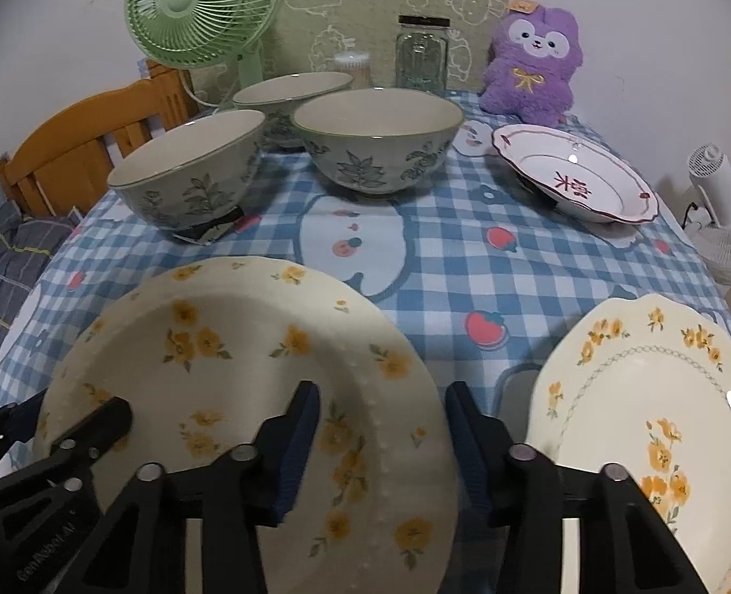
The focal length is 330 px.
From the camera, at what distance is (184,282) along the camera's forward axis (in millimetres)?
155

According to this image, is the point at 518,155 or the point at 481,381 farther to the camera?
the point at 518,155

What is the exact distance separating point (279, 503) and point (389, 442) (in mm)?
50

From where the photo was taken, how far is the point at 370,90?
24.9cm

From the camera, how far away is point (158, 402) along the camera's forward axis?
0.446 ft

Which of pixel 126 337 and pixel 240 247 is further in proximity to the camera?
pixel 240 247

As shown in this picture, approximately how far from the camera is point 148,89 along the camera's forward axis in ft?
1.413

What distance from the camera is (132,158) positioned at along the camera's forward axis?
7.85 inches

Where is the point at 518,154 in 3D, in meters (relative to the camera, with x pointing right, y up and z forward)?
(0.151, 0.144, 0.279)

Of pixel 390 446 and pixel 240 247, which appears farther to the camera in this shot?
pixel 240 247

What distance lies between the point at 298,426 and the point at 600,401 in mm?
138

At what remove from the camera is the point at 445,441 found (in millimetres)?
101

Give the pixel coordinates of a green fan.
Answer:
[204,6]

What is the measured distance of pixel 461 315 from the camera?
174mm

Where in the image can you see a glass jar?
(422, 54)

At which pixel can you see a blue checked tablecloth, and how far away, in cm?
(438, 261), 20.1 cm

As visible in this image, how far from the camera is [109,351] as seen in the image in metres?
0.133

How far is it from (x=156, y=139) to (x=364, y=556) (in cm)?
31.6

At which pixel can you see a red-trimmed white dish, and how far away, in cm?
[581,176], 27.3 cm

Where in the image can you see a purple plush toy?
[533,65]

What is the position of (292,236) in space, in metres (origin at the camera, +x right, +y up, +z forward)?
(-0.051, 0.042, 0.222)

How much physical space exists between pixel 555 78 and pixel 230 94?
0.480 m
